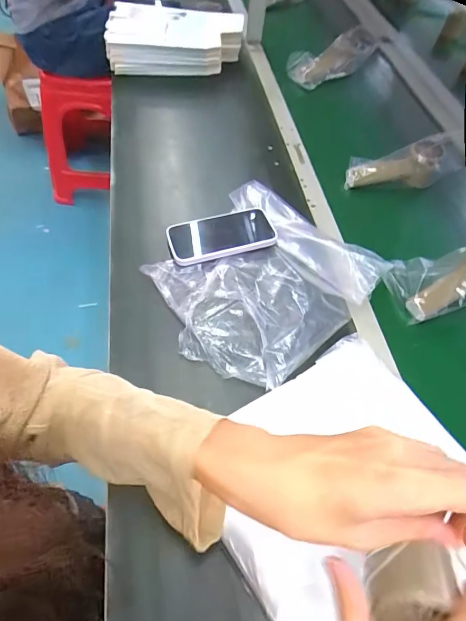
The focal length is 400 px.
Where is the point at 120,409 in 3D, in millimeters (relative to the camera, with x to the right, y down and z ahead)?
(-82, 72, 293)

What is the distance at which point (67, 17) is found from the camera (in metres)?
1.109

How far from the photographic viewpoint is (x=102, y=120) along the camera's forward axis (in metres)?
1.637

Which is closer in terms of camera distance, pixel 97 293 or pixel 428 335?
pixel 428 335

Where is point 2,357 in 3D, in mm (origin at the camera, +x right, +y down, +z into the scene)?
(-167, 34, 293)

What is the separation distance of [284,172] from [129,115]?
0.304m

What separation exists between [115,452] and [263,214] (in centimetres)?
41.3

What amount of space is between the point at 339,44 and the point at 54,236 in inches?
51.71

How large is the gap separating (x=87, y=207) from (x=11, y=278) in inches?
22.43

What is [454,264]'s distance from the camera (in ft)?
1.755

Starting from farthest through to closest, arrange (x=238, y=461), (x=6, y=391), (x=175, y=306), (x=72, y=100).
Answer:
1. (x=72, y=100)
2. (x=175, y=306)
3. (x=6, y=391)
4. (x=238, y=461)

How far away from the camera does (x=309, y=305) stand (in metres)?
0.489

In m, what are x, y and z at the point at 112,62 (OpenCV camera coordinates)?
(-0.236, -0.484, 0.788)

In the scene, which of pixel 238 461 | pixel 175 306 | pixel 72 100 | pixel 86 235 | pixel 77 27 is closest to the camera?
pixel 238 461

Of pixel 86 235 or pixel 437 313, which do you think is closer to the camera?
pixel 437 313

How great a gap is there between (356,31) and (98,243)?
1220 mm

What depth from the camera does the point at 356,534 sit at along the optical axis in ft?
0.706

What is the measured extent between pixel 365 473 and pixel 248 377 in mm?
249

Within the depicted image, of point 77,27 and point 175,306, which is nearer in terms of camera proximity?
point 175,306

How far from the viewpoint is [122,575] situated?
13.98 inches

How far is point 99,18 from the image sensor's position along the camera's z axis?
1.228 metres

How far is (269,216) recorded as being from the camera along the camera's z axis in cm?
60.4

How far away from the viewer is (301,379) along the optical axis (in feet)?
1.502
